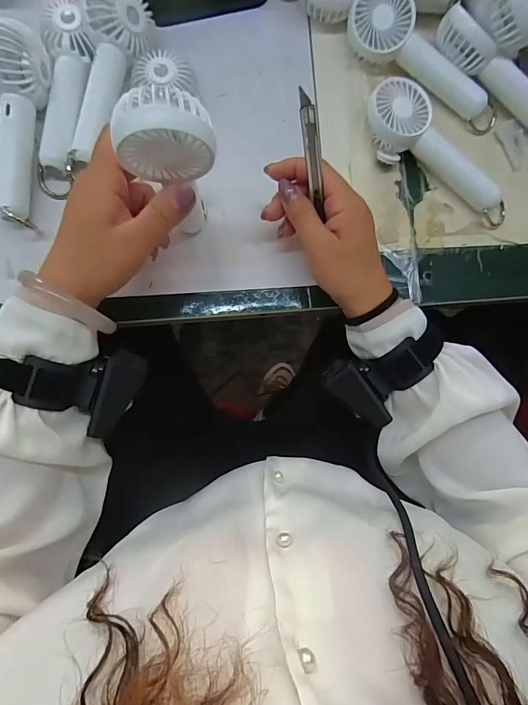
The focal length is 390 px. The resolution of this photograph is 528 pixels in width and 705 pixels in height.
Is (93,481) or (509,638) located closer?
(509,638)

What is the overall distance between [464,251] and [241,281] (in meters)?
0.216

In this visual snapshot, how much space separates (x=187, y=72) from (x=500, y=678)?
0.460 m

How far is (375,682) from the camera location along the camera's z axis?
170mm

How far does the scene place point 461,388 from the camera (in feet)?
0.954

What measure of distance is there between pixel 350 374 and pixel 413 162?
0.218 meters

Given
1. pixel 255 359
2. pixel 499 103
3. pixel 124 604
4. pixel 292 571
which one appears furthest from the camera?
pixel 255 359

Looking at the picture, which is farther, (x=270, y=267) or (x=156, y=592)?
(x=270, y=267)

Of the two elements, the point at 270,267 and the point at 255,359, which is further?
the point at 255,359

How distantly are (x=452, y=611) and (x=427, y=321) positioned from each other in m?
0.212

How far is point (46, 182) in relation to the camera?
0.355 meters

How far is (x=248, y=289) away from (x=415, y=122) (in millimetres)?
209

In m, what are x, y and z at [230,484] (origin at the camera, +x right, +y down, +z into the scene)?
(-0.027, 0.110, 0.318)

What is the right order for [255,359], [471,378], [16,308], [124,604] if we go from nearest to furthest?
[124,604], [16,308], [471,378], [255,359]

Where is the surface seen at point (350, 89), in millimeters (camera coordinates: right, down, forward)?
(83, -249, 380)

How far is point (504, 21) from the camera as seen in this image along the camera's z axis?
33.8 centimetres

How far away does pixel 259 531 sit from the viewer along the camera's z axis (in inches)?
9.97

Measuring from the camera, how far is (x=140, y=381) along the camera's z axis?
31.5 cm

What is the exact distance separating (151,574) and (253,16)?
47.8 cm

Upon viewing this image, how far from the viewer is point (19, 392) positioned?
0.869 ft

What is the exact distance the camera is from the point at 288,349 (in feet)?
3.617

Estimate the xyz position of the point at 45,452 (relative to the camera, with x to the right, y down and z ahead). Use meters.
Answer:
(-0.154, 0.071, 0.276)

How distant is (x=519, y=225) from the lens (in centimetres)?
36.9
